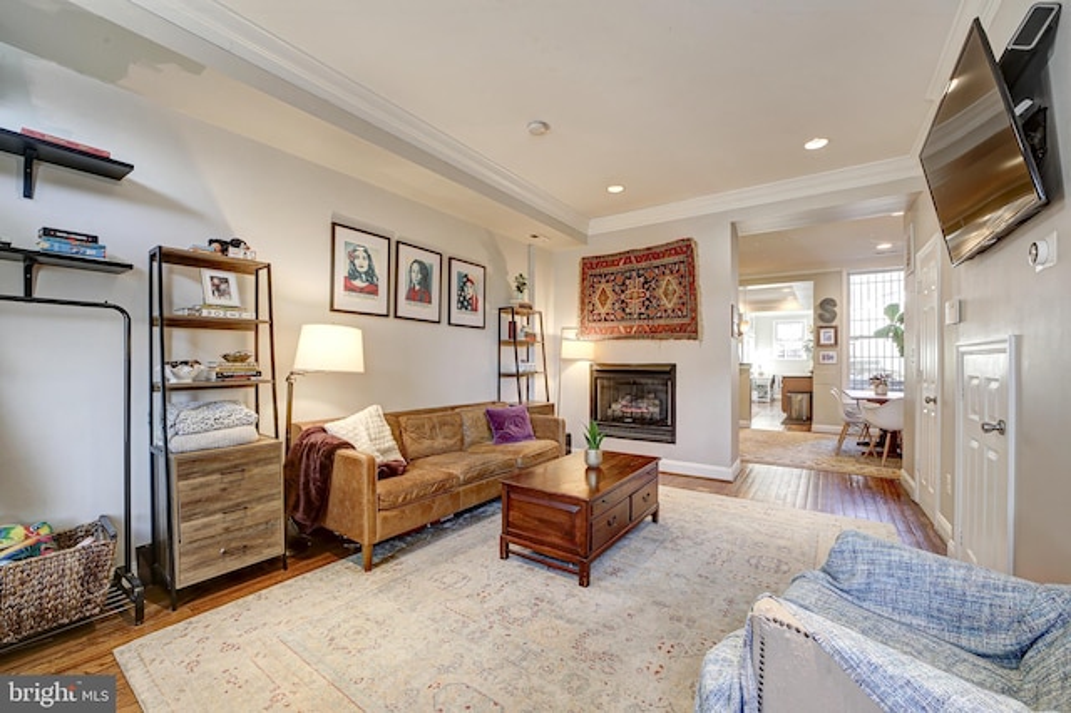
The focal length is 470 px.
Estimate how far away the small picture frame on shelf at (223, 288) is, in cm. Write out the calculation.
Edges: (202, 288), (238, 288)
Real size ≈ 20.5 cm
Apparent size = 238 − 202 = 36 px
Distance from the camera = focal length × real size ÷ apparent size = 470 × 20.5 ÷ 36 = 267.6 cm
